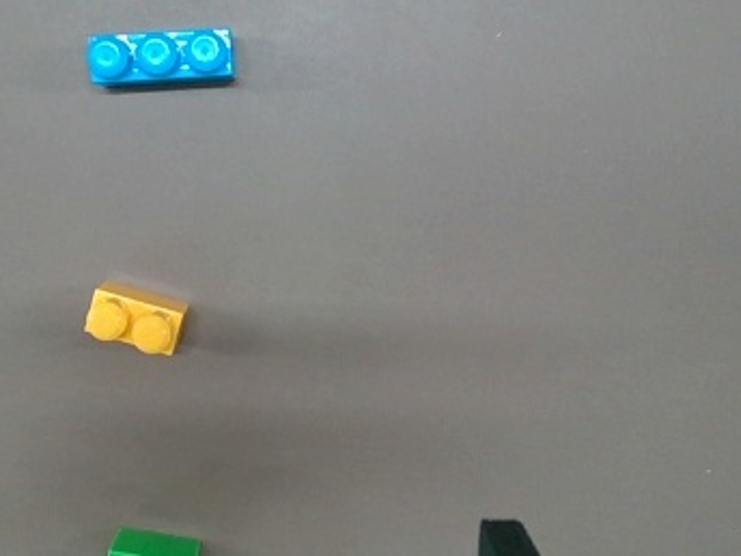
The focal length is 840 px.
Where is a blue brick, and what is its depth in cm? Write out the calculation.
Pixel: (132, 59)
Edges: (87, 62), (231, 55)
Span in the image = sqrt((231 - 87)^2 + (62 - 55)^2) = 144 px
Physical span: about 9.3 cm
Depth = focal length * physical span / span in the image = 840 * 9.3 / 144 = 54.3 cm
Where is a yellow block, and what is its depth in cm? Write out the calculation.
Pixel: (126, 313)
Edges: (92, 306), (179, 330)
Span in the image = sqrt((179 - 92)^2 + (330 - 306)^2) = 90 px
Physical span: about 6.1 cm
Depth = focal length * physical span / span in the image = 840 * 6.1 / 90 = 56.9 cm
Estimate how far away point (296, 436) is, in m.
0.62
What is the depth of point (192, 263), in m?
0.60
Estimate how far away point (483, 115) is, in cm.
59.6
